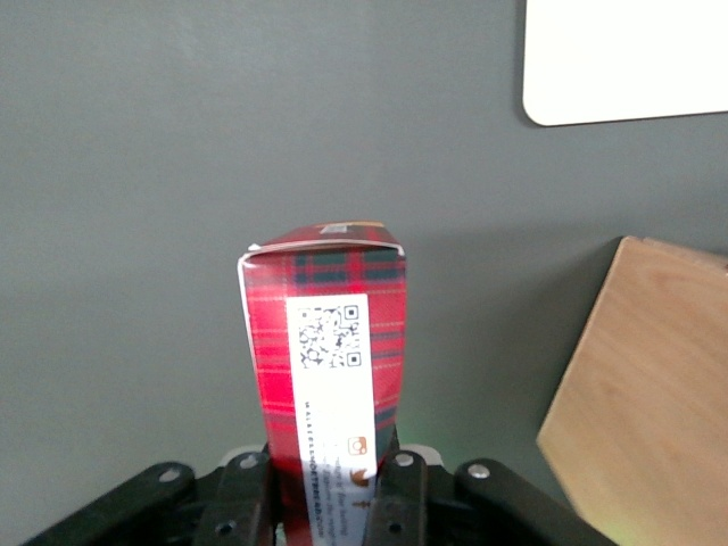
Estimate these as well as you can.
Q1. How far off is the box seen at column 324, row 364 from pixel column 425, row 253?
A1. 52.4 cm.

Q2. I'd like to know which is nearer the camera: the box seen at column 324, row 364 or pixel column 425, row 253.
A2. The box seen at column 324, row 364.

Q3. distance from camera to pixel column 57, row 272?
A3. 60.6 cm.

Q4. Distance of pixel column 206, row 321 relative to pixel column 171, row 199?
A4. 17.9 cm.

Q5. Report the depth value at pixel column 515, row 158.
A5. 57.0 cm.

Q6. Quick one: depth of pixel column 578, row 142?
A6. 56.5 cm.

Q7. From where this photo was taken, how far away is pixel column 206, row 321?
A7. 64.0 cm.

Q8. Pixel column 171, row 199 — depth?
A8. 57.5 cm.

